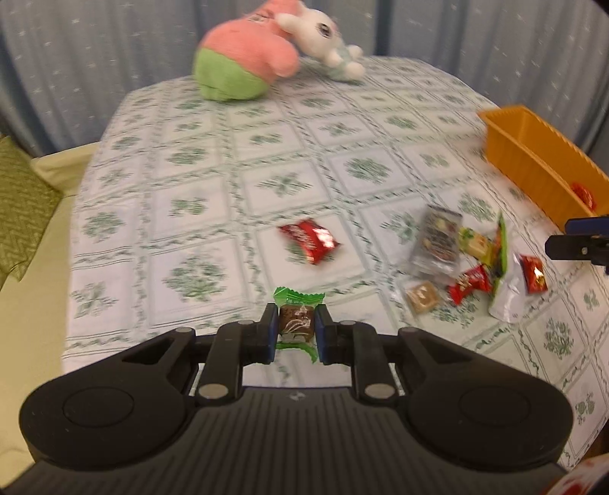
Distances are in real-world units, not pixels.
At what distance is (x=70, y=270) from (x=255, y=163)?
0.778 feet

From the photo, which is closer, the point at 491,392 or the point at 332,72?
the point at 491,392

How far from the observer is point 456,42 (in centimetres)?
64.3

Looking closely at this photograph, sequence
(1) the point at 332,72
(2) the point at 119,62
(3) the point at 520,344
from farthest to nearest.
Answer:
(2) the point at 119,62
(1) the point at 332,72
(3) the point at 520,344

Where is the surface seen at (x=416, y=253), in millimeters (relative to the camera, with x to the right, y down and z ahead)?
(99, 10, 220)

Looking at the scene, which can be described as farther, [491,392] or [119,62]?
[119,62]

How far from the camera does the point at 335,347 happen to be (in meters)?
0.10

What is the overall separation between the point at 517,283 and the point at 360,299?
0.15 meters

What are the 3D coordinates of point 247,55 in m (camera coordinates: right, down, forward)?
(-0.071, -0.270, 0.345)

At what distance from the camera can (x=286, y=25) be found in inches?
14.34

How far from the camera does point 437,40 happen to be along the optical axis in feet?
2.07

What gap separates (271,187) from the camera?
0.954ft

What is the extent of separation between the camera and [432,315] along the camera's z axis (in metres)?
0.20

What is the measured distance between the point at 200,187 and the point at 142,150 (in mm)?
138

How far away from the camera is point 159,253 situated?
0.24 m

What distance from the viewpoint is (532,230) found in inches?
10.08

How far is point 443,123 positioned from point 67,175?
1.10 m
